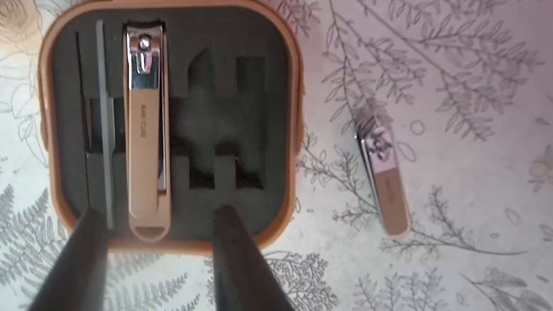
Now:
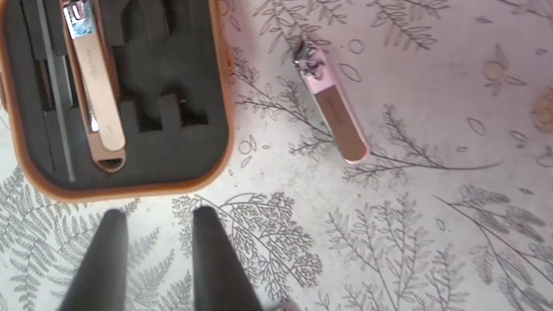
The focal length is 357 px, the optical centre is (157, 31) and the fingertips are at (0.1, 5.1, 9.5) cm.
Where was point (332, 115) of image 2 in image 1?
[386, 193]
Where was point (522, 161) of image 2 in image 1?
[546, 252]
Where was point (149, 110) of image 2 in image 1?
[200, 163]
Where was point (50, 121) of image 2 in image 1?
[92, 164]
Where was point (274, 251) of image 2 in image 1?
[299, 306]
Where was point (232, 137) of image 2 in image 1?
[289, 208]
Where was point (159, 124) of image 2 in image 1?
[210, 182]
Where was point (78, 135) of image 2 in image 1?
[120, 182]
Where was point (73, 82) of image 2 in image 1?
[122, 127]
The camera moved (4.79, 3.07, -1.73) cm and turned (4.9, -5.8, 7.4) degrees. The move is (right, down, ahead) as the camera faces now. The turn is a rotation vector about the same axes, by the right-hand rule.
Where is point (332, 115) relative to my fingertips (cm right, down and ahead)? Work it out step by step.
Match in image 1: (386, 193)
Lens distortion: small
Corrected for the turn = (386, 193) rotated by (-4.9, 5.8, -7.4) degrees = (476, 208)
Shift in x = 476 - 332 = 144 px
Pixels from centre = 476 - 157 = 319 px
Depth = (focal length * move right - pixels from centre * move ahead) / shift = (357 * 4.79 - 319 * (-1.73)) / 144 = (1710.03 - (-551.87)) / 144 = 2261.9 / 144 = 15.7 cm
Right of the camera ≈ 7.7 cm
Down from the camera ≈ 3.4 cm
Offset = (right, down, depth) - fingertips = (7.7, 3.4, 15.7) - (0.1, 5.1, 9.5) = (7.6, -1.7, 6.2) cm
Is that point where the fingertips would close? no
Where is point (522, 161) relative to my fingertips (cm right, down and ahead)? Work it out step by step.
Match in image 1: (546, 252)
Lens distortion: small
Corrected for the turn = (546, 252) rotated by (-4.9, 5.8, -7.4) degrees = (698, 265)
Shift in x = 698 - 522 = 176 px
Pixels from centre = 698 - 157 = 541 px
Depth = (focal length * move right - pixels from centre * move ahead) / shift = (357 * 4.79 - 541 * (-1.73)) / 176 = (1710.03 - (-935.93)) / 176 = 2645.96 / 176 = 15.0 cm
Right of the camera ≈ 15.4 cm
Down from the camera ≈ 5.2 cm
Offset = (right, down, depth) - fingertips = (15.4, 5.2, 15.0) - (0.1, 5.1, 9.5) = (15.3, 0.1, 5.5) cm
Is that point where the fingertips would close? no
